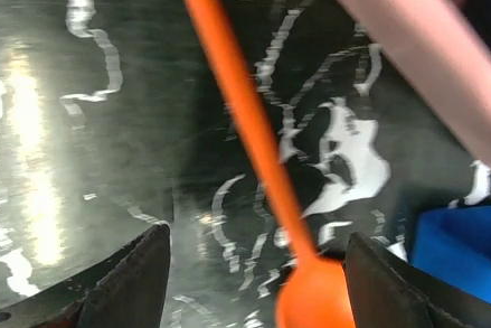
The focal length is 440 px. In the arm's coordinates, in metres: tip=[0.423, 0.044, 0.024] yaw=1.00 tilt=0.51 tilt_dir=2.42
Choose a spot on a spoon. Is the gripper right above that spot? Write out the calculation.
Spoon: pixel (313, 315)
Going straight down, the gripper lands at: (249, 222)
Gap right in the image ≈ 0.025 m
Gap up in the image ≈ -0.039 m
Image right, in the arm's axes = (cos(yaw), sin(yaw)) = (cos(1.00), sin(1.00)) = (0.540, 0.841)
Image up, in the arm's axes = (-sin(yaw), cos(yaw)) = (-0.841, 0.540)
Move = gap right × image right + gap up × image up = 0.025 × (0.540, 0.841) + (-0.039) × (-0.841, 0.540) = (0.046, 0.000) m
Goal = tip + move = (0.423, 0.044) + (0.046, 0.000) = (0.469, 0.044) m
Distance to move = √(0.046² + 0.000²) = 0.046 m
Lined up (within 0.02 m)? 0.046 ≥ 0.02, so no
